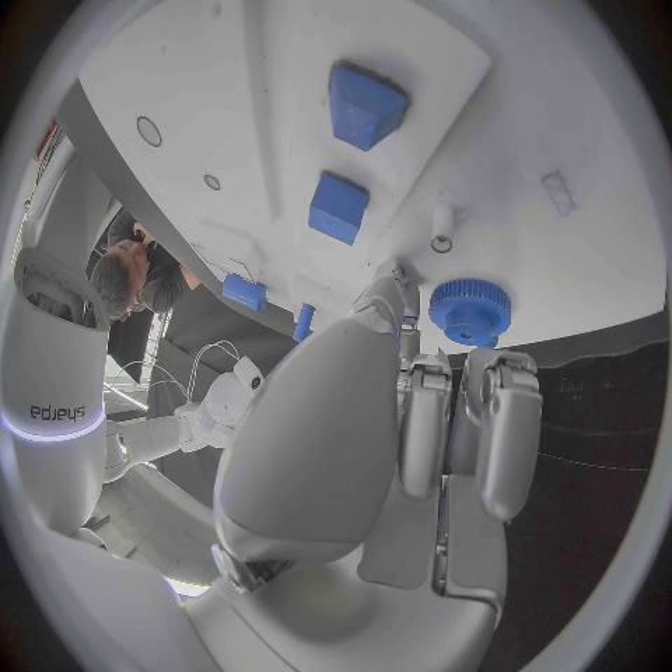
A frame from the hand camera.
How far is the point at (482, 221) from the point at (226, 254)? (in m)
approx 0.194 m

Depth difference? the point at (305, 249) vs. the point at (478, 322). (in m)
Roughly 0.040 m farther from the camera.

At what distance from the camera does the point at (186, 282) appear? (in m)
0.712 m or so.

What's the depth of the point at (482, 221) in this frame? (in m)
0.066 m, roughly.

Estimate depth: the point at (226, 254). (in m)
The depth is 0.154 m.

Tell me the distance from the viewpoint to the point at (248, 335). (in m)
I'd estimate 1.110 m.

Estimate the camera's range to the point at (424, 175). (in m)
The depth is 0.061 m.

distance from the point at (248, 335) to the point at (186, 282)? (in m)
About 0.470 m apart.

